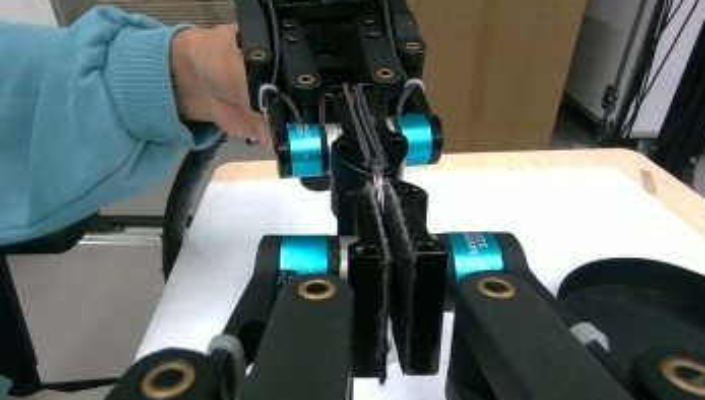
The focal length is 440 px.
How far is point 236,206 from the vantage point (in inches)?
19.42

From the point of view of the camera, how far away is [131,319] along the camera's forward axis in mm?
1255

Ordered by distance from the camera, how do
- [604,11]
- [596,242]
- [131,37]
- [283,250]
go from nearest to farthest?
[283,250] → [131,37] → [596,242] → [604,11]

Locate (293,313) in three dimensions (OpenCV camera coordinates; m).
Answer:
(-0.009, 0.016, 0.063)

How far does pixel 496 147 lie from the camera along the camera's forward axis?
1996mm

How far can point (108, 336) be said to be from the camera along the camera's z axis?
1.20m

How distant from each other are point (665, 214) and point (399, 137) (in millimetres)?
468

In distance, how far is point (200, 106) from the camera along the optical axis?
252mm

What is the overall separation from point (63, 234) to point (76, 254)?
126.5cm

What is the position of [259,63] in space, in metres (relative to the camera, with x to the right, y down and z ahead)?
(-0.031, -0.045, 0.146)

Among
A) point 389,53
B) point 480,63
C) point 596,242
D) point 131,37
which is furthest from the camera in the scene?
point 480,63

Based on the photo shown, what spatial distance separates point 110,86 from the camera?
258 millimetres

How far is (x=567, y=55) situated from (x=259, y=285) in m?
2.00

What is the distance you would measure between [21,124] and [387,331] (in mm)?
304

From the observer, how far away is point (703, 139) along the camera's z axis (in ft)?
3.94

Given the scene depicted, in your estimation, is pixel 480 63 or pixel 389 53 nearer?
pixel 389 53

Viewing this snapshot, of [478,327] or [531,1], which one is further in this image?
[531,1]

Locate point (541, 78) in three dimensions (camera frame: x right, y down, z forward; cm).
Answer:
(76.9, -49.8, 183.7)

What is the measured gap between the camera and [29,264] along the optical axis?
4.820 feet

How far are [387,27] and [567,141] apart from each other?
221.2 centimetres

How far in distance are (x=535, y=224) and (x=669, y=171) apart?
1078 mm

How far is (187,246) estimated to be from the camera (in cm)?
42.9
